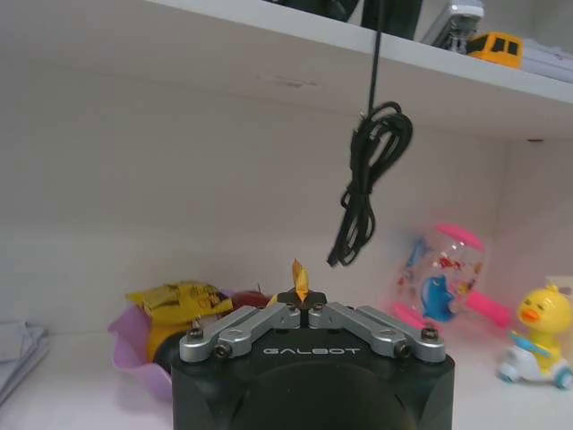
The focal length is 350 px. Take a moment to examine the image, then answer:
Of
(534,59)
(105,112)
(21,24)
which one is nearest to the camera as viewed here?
(21,24)

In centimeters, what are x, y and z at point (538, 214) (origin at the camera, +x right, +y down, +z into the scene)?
(43.1, -0.6, 58.6)

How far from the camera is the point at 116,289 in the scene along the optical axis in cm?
45.6

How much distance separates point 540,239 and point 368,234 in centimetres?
45.9

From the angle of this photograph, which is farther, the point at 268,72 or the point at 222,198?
the point at 222,198

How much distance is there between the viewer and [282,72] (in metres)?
0.33

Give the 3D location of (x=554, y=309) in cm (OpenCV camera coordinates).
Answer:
(32.6, 11.0, 41.7)

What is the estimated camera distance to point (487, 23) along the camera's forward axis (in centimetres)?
58.3

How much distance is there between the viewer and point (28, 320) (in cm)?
42.7

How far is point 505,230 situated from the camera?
0.64 meters

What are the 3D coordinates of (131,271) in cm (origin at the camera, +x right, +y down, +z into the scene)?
(-19.8, 7.1, 45.8)

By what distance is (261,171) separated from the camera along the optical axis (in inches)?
19.46

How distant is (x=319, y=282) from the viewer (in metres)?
0.55

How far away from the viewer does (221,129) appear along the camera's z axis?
0.47 meters

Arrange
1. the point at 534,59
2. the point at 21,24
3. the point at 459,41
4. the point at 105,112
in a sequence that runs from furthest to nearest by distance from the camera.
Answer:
the point at 534,59 → the point at 105,112 → the point at 459,41 → the point at 21,24

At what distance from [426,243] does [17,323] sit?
58.9cm

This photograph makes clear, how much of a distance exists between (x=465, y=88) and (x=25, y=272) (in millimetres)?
524

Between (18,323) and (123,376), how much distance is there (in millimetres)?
161

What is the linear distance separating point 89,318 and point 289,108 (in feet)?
1.27

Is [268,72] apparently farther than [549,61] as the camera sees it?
No

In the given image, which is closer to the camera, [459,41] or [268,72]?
[268,72]

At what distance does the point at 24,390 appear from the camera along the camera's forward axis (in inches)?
13.23

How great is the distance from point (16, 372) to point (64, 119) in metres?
0.28
